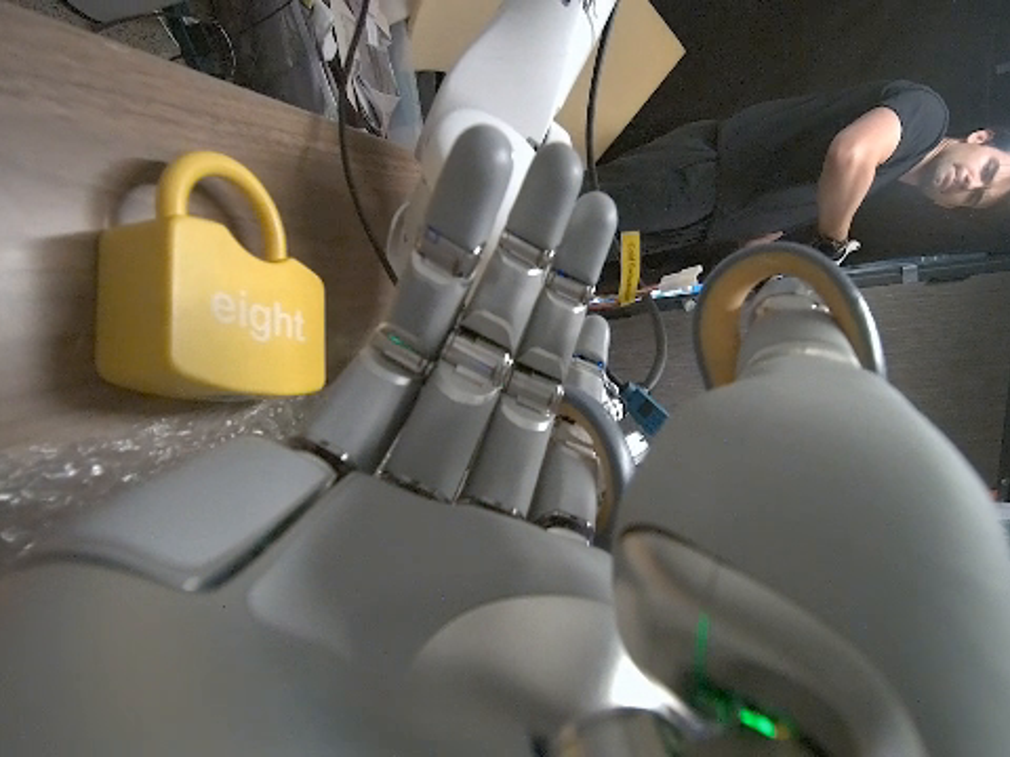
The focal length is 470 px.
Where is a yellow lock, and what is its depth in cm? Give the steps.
Location: (207, 308)
Opposite edges: (211, 152), (211, 398)
Size in pixels = 398 − 152 = 246 px
Physical size ≈ 8.0 cm
Depth = focal length × physical size / size in pixels = 470 × 8.0 / 246 = 15.3 cm
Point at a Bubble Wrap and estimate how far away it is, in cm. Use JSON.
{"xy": [26, 484], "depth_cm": 12.3}
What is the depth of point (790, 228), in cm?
136.0
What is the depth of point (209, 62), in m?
1.063
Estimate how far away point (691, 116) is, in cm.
179.5
